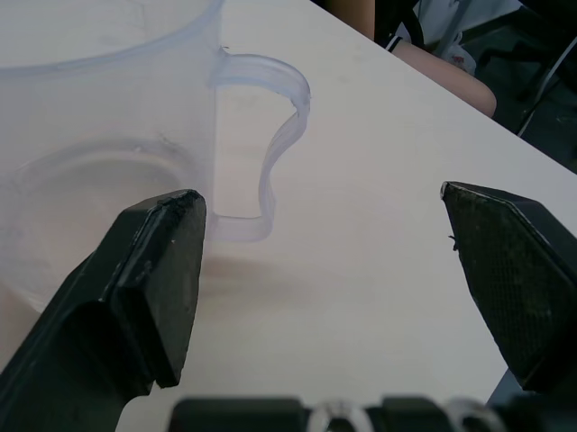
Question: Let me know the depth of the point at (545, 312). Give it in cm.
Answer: Depth: 6.1 centimeters.

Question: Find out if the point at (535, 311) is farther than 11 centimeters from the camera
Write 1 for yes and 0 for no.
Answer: 0

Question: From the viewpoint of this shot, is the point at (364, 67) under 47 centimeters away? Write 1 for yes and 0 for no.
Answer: 1

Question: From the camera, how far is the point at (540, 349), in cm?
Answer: Looks like 6.2 centimeters.

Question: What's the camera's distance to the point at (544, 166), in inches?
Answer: It's roughly 10.9 inches from the lens.

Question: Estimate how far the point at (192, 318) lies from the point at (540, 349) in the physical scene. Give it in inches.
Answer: ~2.7 inches

